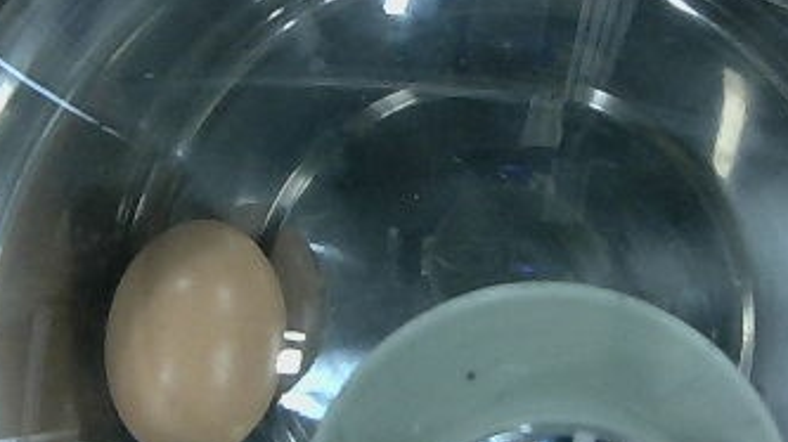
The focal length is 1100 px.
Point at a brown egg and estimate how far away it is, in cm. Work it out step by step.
Location: (197, 313)
Opposite edges: (107, 328), (275, 353)
Size in pixels = sqrt((275 - 107)^2 + (353 - 328)^2) = 170 px
Real size: about 3.9 cm
Distance = focal length * real size / size in pixels = 1100 * 3.9 / 170 = 25.2 cm
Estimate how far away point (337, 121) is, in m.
0.282
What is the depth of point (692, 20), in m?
0.258
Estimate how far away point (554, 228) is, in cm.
29.2
